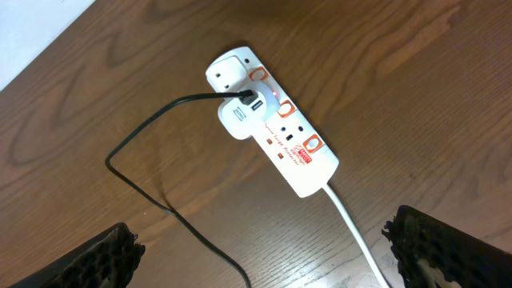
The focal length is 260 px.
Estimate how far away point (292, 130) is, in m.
0.318
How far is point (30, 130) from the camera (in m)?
0.411
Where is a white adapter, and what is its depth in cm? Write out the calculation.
Location: (267, 119)
Edge pixels: (215, 60), (319, 189)
Size in the image = √((319 − 215)² + (189 − 60)²) = 166 px
Actual size ≈ 20.5 cm
Distance from the camera = focal length × actual size ÷ size in the image = 260 × 20.5 ÷ 166 = 32.1 cm
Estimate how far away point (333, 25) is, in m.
0.333
